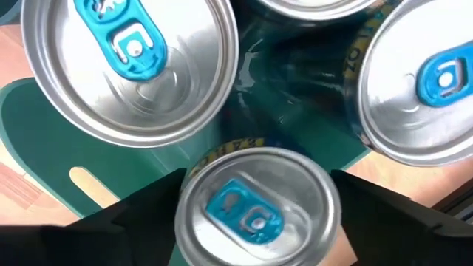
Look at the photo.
**Question:** How far left or right should I steer the arm to line up with the soda can at (408,74), in inches?
**Answer:** 1.4 inches right

**Question:** In the gripper's own coordinates, how far up or down is the soda can at (408,74) from its approach axis, in inches?
**Answer:** 1.9 inches up

**Question:** How far does the soda can at (408,74) lie from the point of view of this shot, in inches?
**Answer:** roughly 2.6 inches

